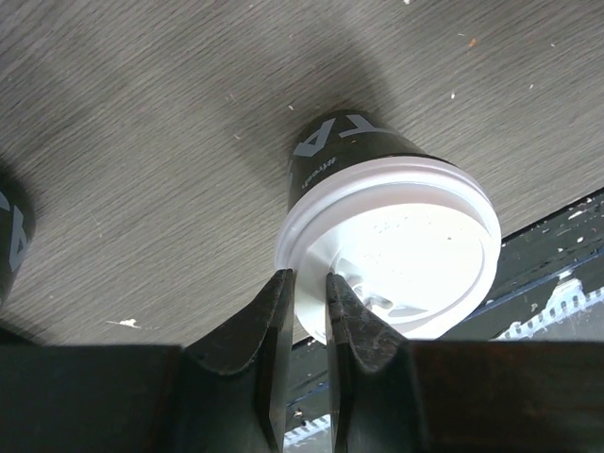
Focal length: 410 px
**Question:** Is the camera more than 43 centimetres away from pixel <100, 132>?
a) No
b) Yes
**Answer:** a)

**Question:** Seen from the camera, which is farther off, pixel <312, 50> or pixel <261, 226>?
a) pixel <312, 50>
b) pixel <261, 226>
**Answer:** b)

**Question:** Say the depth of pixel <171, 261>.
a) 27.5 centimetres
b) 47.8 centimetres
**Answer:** a)

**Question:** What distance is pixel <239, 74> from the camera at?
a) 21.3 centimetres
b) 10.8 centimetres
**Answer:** a)

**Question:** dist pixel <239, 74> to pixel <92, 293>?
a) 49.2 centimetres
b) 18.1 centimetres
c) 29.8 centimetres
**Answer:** b)

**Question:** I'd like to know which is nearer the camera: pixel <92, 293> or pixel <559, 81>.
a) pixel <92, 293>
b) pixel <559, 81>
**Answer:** b)

